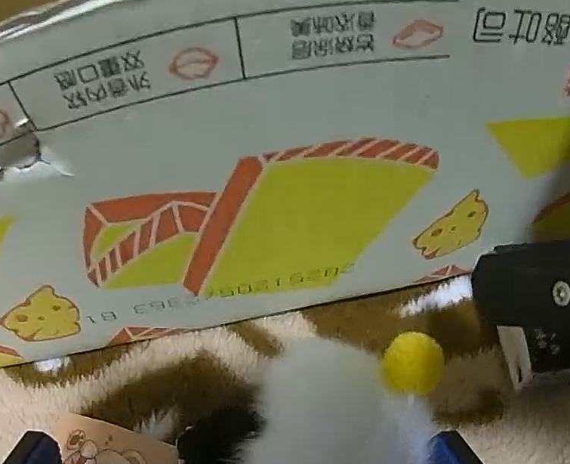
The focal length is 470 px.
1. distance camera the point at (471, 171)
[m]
0.117m.
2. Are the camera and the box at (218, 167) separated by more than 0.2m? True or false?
False.
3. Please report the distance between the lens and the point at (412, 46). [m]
0.085m.
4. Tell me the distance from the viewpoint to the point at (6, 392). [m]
0.139m.
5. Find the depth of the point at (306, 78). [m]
0.086m.
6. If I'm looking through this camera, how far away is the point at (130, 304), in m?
0.130m.
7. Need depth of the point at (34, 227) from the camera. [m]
0.098m.
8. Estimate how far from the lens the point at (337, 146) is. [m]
0.102m.
